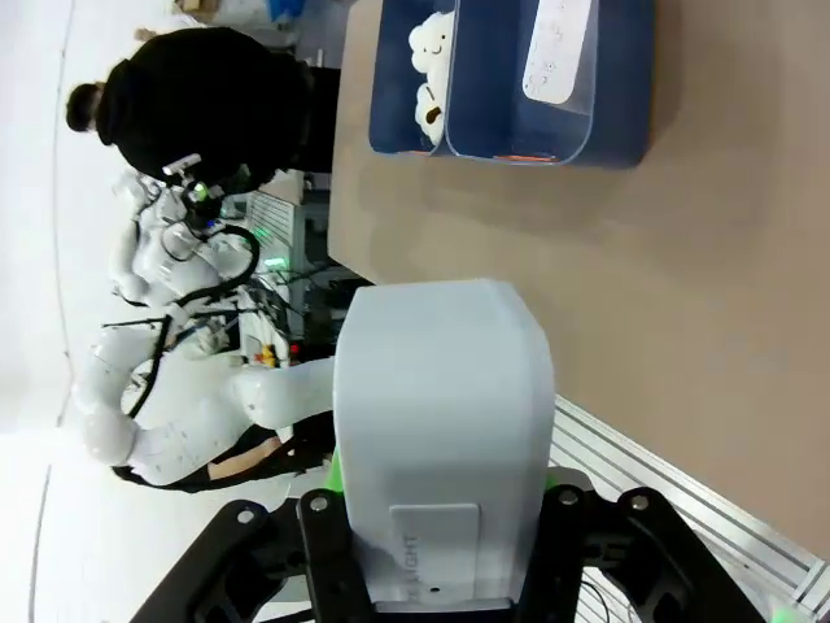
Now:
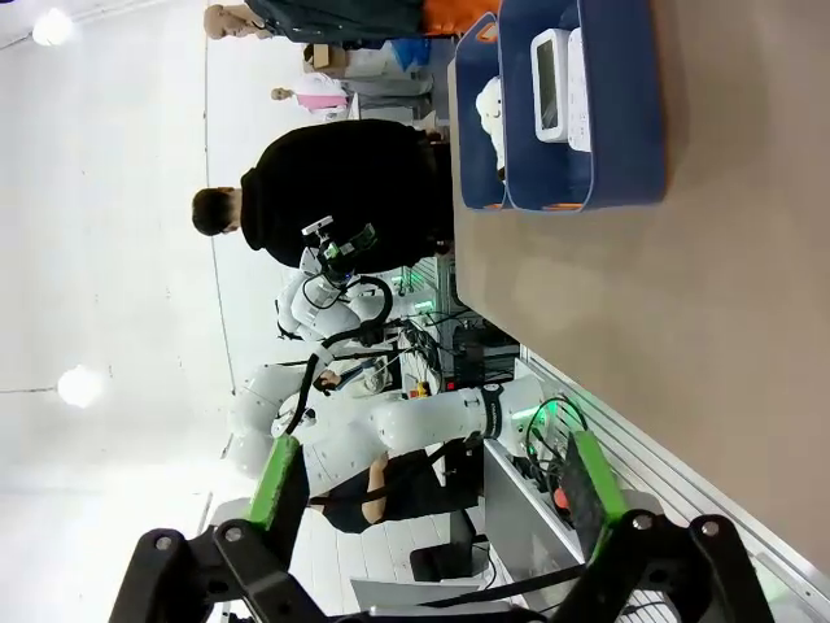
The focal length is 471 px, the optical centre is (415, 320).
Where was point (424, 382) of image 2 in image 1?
[270, 345]
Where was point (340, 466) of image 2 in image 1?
[202, 447]
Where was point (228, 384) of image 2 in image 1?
[61, 344]
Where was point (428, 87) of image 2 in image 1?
[294, 39]
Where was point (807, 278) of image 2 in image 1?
[804, 265]
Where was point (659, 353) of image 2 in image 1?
[612, 327]
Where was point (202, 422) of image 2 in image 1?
[36, 385]
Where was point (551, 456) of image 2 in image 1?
hidden
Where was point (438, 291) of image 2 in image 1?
[292, 247]
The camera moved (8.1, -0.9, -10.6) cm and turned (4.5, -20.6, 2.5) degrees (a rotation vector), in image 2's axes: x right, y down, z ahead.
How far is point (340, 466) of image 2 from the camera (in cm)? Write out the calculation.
Same point in image 1: (202, 447)
Lens distortion: too large to triangulate
Estimated depth ≈ 97.5 cm
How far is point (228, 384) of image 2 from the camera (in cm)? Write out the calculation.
Same point in image 1: (61, 344)
Lens distortion: too large to triangulate
Estimated depth ≈ 490.4 cm
